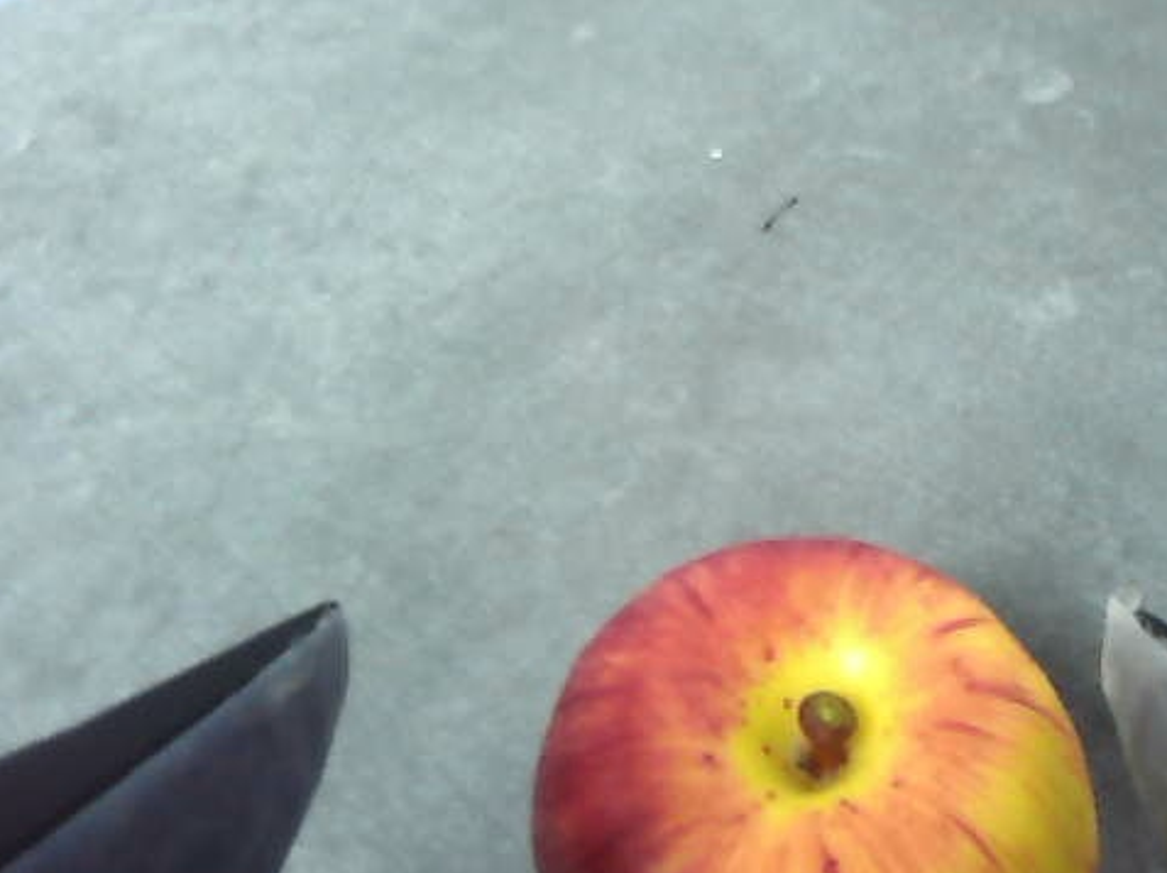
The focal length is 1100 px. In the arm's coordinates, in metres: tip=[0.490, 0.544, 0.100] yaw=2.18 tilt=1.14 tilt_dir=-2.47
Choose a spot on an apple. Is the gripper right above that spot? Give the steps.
Apple: pixel (806, 734)
Going straight down, the gripper lands at: (742, 642)
Error right in the picture: about 0.007 m
Error up in the picture: about -0.012 m
Picture right, in the arm's axes = (cos(yaw), sin(yaw)) = (cos(2.18), sin(2.18)) = (-0.572, 0.820)
Picture up, in the arm's axes = (-sin(yaw), cos(yaw)) = (-0.820, -0.572)
Move = error right * picture right + error up * picture up = 0.007 * (-0.572, 0.820) + (-0.012) * (-0.820, -0.572) = (0.006, 0.013) m
Target = tip + move = (0.490, 0.544) + (0.006, 0.013) = (0.496, 0.557) m
Length of the move = sqrt(0.006^2 + 0.013^2) = 0.014 m
Lined up (within 0.02 m)? 0.014 < 0.02, so yes
